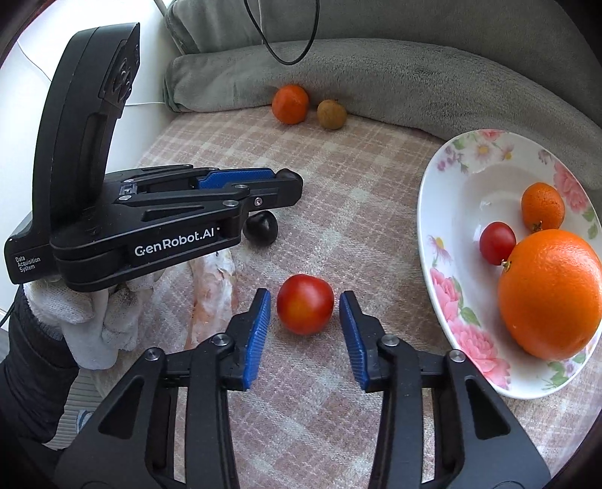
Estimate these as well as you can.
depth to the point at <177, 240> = 7.8 cm.
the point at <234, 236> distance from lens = 9.6 cm.
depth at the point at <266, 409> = 11.1 cm.
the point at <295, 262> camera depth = 15.3 cm.
